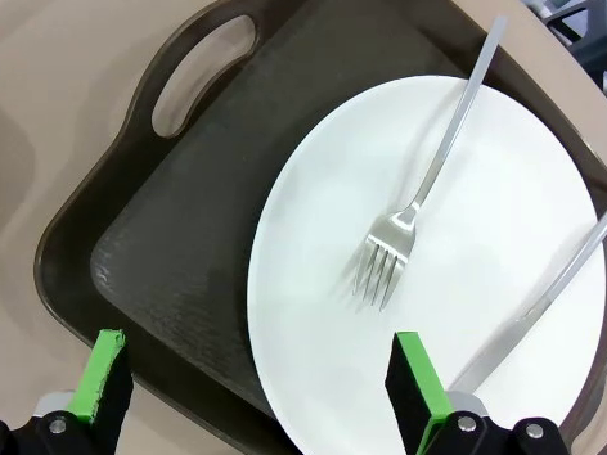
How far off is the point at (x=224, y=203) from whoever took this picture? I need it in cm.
24.4 centimetres.

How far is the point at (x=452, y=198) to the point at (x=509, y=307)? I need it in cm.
7.9 centimetres.

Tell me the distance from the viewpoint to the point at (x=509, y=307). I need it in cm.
27.1 centimetres.

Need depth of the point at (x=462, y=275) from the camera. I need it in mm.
265 millimetres.

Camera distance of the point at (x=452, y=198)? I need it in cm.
26.6 centimetres.

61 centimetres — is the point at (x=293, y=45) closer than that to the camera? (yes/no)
Yes.

